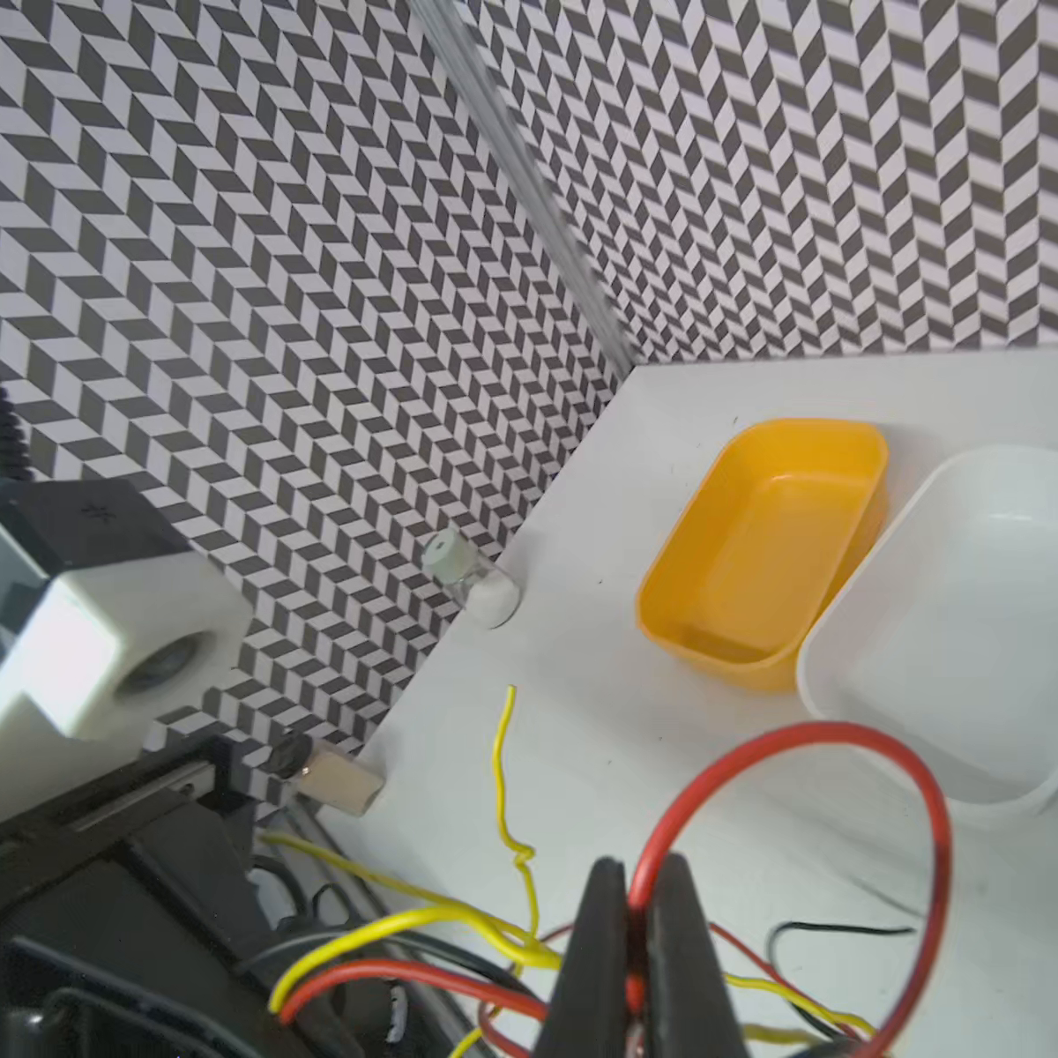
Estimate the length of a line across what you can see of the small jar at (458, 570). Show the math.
True size ≈ 13.3 cm
Opposite edges: (427, 542), (510, 616)
Size in the image = √((510 − 427)² + (616 − 542)²) = 111 px
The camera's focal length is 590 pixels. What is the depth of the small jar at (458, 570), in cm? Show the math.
Distance = focal length × true size / size in the image = 590 × 13.3 / 111 = 70.7 cm
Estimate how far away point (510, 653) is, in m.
0.732
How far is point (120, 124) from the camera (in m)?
0.525
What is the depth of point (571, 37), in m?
0.612
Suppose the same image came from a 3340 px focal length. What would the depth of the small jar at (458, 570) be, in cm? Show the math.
Distance = focal length × true size / size in the image = 3340 × 13.3 / 111 = 400.2 cm
